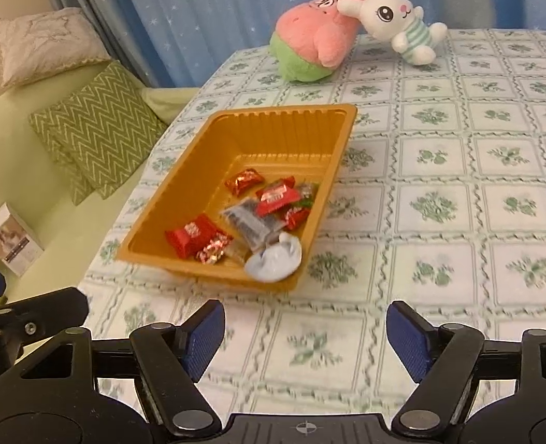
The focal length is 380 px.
the spot at pixel x=330, y=87 distance from viewpoint: 64.3 cm
the spot at pixel x=5, y=35 / the white rabbit plush at x=398, y=17 distance: 146.1 cm
camera-to-spot at pixel x=227, y=165 distance: 55.7 cm
the white rabbit plush at x=398, y=17-the grey packet at x=250, y=222 closer to camera: the grey packet
the orange plastic tray at x=203, y=147 z distance from camera: 51.9 cm
true distance the white packet at x=276, y=261 to the grey packet at x=250, y=222: 12.9 cm
